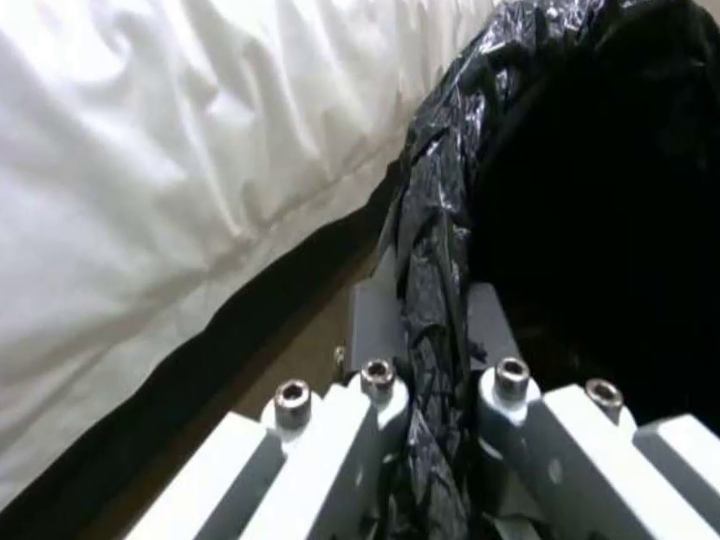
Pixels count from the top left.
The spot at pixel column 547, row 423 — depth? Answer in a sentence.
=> The spot at pixel column 547, row 423 lies at roughly 0.077 m from the camera.
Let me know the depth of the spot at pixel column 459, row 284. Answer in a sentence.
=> Relative to the camera, the spot at pixel column 459, row 284 sits at a depth of 0.101 m.
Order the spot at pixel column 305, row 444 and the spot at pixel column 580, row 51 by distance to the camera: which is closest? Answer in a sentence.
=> Looking at the spot at pixel column 305, row 444 and the spot at pixel column 580, row 51, the camera sits closer to the spot at pixel column 305, row 444.
